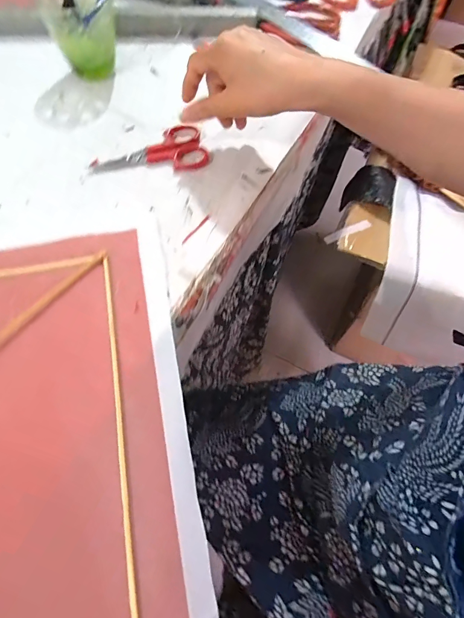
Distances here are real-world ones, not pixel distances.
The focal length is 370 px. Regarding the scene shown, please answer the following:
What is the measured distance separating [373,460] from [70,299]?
330 mm

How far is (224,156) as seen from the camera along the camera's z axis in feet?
1.290

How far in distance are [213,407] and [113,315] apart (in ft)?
0.936

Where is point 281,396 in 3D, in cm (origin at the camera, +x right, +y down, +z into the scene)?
(7.0, 12.4, 53.8)

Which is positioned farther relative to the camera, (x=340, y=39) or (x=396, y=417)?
(x=340, y=39)

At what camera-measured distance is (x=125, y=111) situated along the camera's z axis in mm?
426

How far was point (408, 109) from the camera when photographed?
0.995 feet

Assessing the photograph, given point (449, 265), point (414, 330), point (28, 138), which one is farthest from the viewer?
point (414, 330)

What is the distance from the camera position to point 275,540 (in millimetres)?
486

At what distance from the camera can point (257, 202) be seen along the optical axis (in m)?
0.377

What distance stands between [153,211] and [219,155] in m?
0.099

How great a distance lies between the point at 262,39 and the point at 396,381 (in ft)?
1.313

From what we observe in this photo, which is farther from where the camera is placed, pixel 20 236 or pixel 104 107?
pixel 104 107

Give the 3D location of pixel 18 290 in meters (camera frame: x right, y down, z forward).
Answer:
(-0.186, -0.016, 0.318)

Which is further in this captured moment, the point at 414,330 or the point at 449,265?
the point at 414,330

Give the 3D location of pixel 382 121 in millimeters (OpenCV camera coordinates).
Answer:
(129, -161, 316)

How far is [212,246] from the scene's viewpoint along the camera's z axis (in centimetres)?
34.4

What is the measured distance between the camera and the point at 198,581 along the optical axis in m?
0.241

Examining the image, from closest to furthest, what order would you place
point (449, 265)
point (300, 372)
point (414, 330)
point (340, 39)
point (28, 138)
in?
point (28, 138), point (340, 39), point (449, 265), point (414, 330), point (300, 372)

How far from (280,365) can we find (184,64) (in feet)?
2.711

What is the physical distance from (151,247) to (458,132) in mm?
279

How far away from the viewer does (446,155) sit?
0.327m

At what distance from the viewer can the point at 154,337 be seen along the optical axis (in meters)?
0.301
